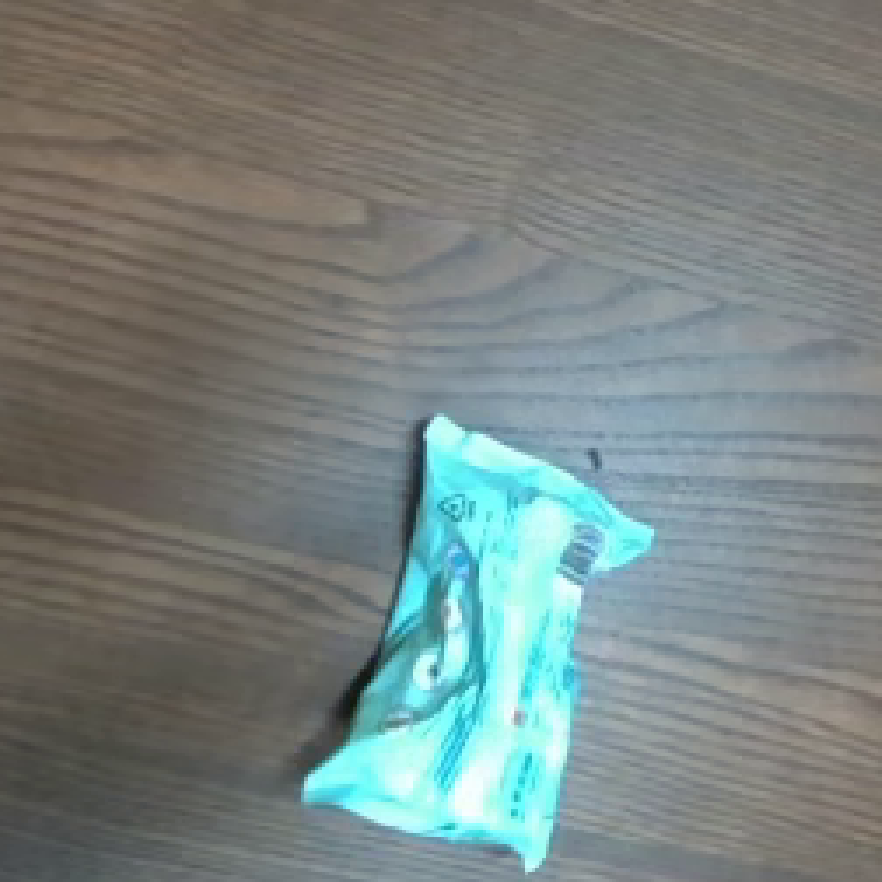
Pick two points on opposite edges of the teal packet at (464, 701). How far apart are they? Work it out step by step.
Actual span ≈ 12.5 cm
Edges: (420, 833), (546, 462)
Span in the image = sqrt((546 - 420)^2 + (833 - 462)^2) = 392 px
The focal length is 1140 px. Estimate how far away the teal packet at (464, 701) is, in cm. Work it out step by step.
Depth = focal length * actual span / span in the image = 1140 * 12.5 / 392 = 36.4 cm
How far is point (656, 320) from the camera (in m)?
0.407
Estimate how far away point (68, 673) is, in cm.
36.1
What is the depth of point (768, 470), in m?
0.410
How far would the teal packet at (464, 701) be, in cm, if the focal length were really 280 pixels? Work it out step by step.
Depth = focal length * actual span / span in the image = 280 * 12.5 / 392 = 8.9 cm
